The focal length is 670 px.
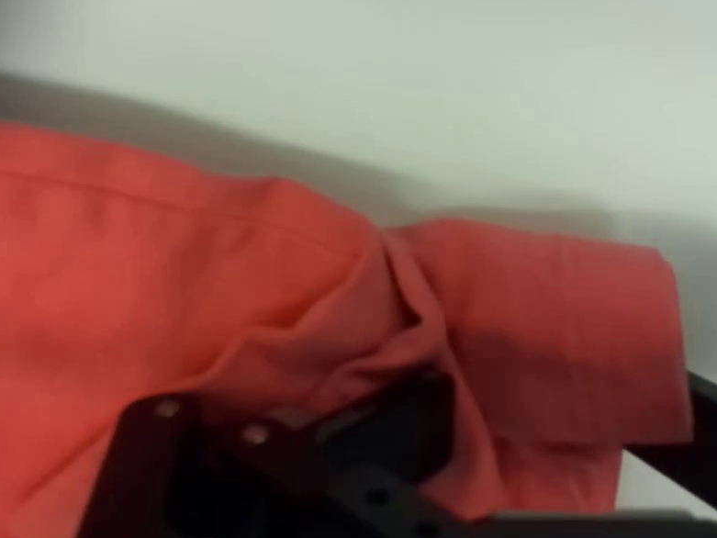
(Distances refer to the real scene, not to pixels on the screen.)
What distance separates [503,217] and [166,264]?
0.237 feet

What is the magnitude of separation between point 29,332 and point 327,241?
0.06 meters

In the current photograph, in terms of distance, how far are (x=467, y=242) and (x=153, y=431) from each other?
0.219 feet

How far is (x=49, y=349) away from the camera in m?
0.13

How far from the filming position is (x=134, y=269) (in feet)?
0.41

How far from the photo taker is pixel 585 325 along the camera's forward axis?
125 millimetres

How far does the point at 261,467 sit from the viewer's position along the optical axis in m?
0.11

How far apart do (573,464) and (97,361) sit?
0.10 meters

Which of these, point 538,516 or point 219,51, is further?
point 219,51

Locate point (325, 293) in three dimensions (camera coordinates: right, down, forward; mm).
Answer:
(-6, 5, 127)

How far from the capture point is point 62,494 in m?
0.13

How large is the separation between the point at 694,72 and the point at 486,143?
49mm

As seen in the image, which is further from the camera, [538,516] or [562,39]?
[562,39]

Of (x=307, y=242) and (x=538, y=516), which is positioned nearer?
(x=538, y=516)

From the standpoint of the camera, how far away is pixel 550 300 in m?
0.13

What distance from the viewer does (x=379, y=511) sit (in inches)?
3.49

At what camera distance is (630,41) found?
145 millimetres

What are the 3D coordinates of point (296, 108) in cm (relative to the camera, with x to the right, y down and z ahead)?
(-1.3, -3.4, 14.2)

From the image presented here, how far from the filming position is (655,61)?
146mm

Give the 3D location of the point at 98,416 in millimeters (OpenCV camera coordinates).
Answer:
(-49, 28, 129)
